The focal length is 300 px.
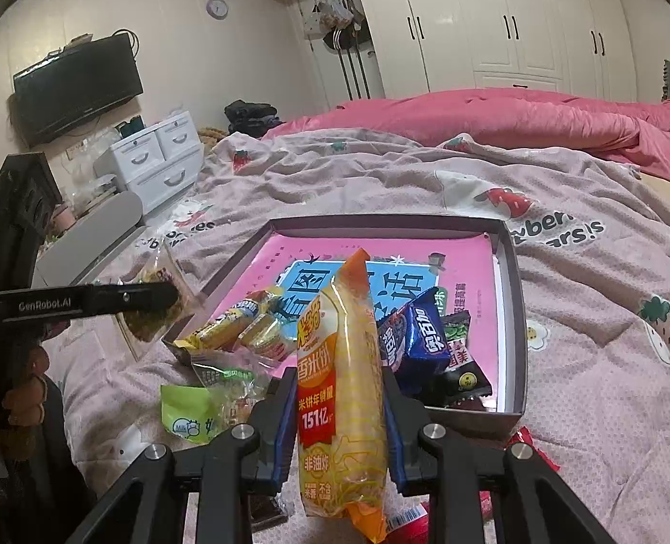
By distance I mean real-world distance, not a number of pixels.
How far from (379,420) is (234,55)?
277.8cm

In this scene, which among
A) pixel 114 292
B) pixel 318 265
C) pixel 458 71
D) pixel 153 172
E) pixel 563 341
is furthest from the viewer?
pixel 458 71

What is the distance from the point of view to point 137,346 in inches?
6.75

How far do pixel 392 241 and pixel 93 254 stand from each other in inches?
49.54

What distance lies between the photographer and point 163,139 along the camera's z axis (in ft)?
4.126

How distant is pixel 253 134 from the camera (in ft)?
6.473

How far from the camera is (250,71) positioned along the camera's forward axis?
6.925 ft

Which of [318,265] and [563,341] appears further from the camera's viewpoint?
[318,265]

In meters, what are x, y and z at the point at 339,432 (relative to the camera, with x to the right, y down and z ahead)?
(0.001, 0.051, 0.084)

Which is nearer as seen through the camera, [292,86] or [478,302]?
[478,302]

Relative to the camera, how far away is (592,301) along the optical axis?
0.185m

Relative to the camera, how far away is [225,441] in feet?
0.224

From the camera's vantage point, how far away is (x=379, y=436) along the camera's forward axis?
0.082 meters

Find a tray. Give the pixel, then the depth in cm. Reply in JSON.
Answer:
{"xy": [511, 328], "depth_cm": 19.5}

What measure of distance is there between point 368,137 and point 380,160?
0.365ft

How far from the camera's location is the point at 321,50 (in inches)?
103.78

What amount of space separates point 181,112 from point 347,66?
2.157m

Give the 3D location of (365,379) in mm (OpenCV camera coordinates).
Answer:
(10, 36, 94)

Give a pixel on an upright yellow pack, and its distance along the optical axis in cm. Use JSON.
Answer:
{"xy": [341, 396], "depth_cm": 9.1}
